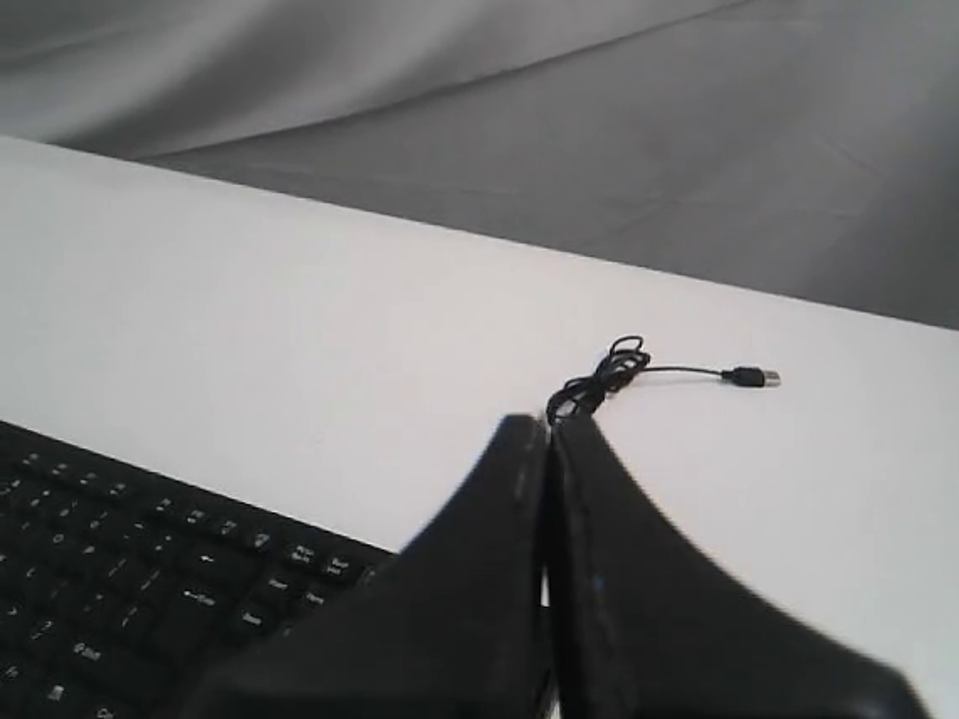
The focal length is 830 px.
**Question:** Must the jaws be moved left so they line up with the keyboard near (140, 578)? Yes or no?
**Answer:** Yes.

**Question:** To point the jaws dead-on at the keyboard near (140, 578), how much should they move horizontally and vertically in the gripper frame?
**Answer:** Left 7.0 in; down 7.1 in.

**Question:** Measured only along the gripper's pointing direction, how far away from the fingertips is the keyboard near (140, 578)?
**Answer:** 8.1 in.

